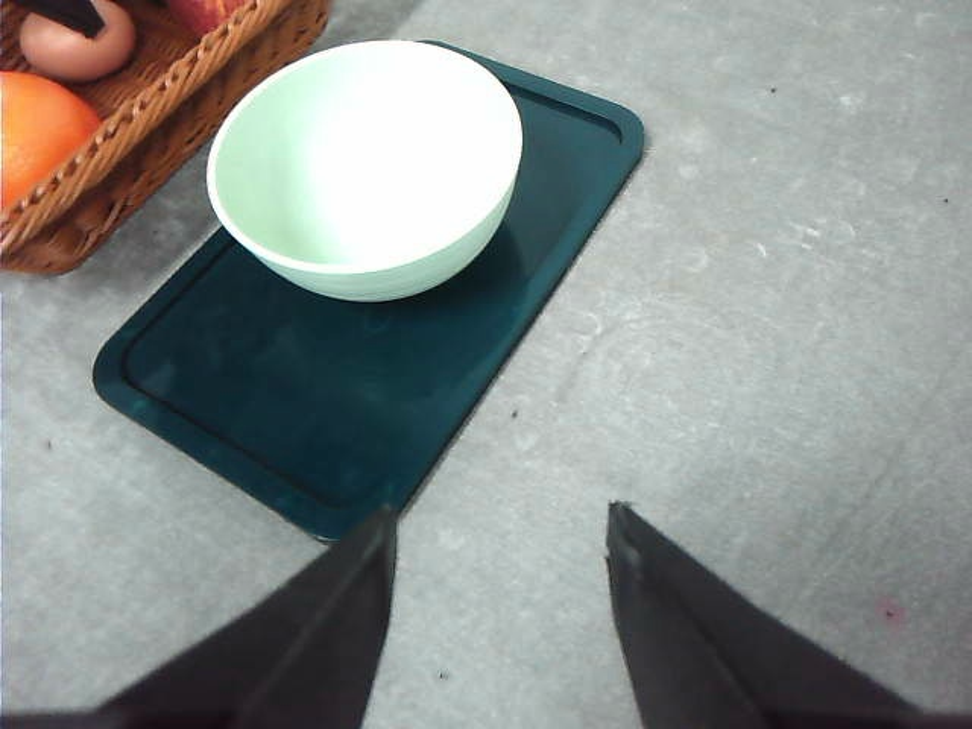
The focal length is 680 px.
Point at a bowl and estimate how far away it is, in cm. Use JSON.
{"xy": [362, 170], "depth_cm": 34.3}
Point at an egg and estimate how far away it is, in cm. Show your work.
Pixel: (55, 49)
Opposite edges: (24, 55), (133, 31)
Apparent size = √((133 − 24)² + (55 − 31)²) = 112 px
Actual size ≈ 6.0 cm
Distance from the camera = focal length × actual size ÷ apparent size = 680 × 6.0 ÷ 112 = 36.4 cm
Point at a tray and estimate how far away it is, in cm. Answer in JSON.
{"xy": [322, 403], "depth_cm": 30.3}
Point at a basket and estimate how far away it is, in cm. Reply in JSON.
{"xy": [163, 105], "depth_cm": 32.1}
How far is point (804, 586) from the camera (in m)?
0.26
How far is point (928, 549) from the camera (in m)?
0.26
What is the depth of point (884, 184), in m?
0.34
